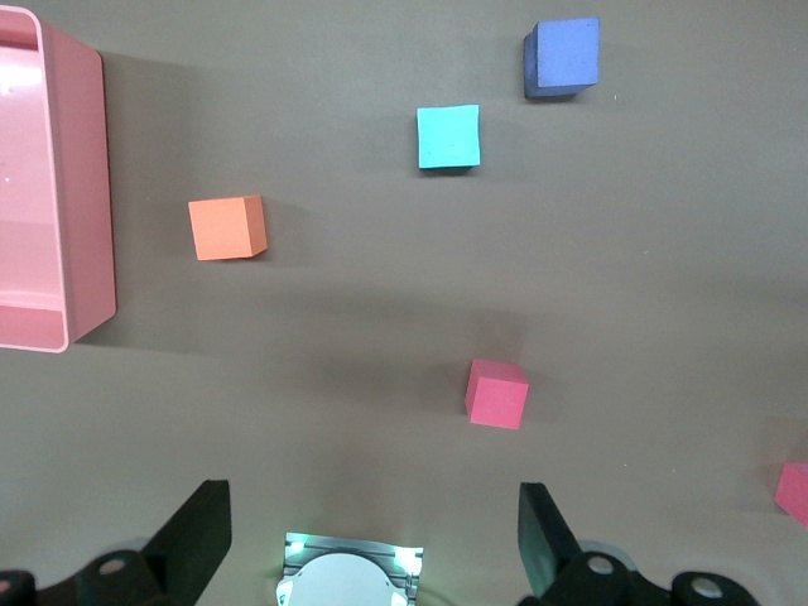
Looking at the frame, which way is the light sky-blue foam cube at (447,129) from the block at (229,226), up or down?
Answer:
up
To put the light sky-blue foam cube at (447,129) where the block at (229,226) is, should it go right or left in the photo?
Answer:
left
